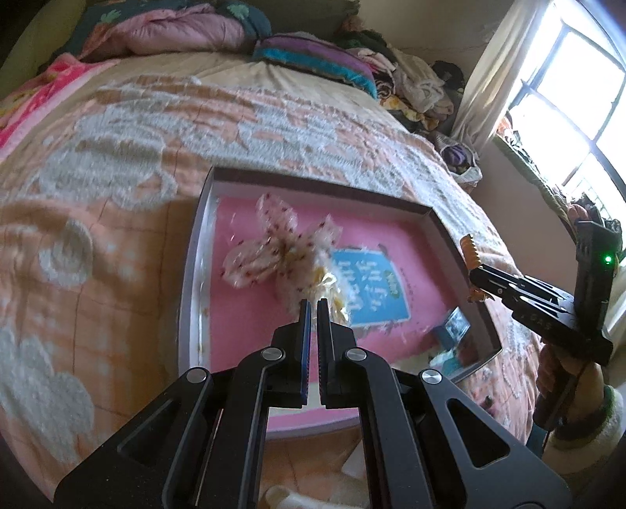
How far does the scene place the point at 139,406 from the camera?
10.1 cm

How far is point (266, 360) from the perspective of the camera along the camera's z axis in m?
0.075

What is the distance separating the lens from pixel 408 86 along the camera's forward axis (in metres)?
1.265

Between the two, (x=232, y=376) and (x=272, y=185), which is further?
(x=272, y=185)

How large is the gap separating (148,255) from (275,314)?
0.118 metres

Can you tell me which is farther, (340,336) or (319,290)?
(319,290)

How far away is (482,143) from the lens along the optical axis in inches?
52.80

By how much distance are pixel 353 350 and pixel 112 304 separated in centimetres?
17.3

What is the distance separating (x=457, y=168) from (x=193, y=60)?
153.7cm

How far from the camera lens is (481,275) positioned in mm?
195

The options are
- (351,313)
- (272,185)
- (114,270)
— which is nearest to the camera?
(114,270)

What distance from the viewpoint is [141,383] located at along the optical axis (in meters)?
0.112

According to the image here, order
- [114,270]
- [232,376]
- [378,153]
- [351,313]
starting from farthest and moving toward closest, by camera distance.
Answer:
[378,153] → [351,313] → [114,270] → [232,376]

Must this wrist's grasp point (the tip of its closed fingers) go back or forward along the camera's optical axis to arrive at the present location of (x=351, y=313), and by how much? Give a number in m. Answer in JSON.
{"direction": "forward", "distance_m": 0.075}

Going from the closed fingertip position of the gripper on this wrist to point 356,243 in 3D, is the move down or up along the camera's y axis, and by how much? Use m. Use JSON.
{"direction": "up", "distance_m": 0.041}

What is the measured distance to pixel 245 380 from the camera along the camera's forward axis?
65 millimetres

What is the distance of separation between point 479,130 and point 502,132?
25.1 centimetres

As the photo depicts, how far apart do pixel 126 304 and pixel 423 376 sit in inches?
7.47

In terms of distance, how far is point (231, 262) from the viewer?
0.575 feet

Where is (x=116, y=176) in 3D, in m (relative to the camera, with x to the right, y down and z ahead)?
(-0.226, -0.083, 0.199)

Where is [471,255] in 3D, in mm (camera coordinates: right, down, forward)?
(170, 7, 218)

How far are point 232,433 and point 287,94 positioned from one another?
62.2 cm

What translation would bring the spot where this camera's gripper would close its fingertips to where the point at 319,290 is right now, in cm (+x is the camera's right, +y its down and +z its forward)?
(0.5, -0.5, 4.2)

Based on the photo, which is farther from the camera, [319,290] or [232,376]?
[319,290]

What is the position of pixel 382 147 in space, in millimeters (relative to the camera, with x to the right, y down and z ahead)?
(166, -241, 519)

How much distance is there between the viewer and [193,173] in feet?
0.803

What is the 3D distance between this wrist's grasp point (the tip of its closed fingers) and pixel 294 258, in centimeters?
6.3
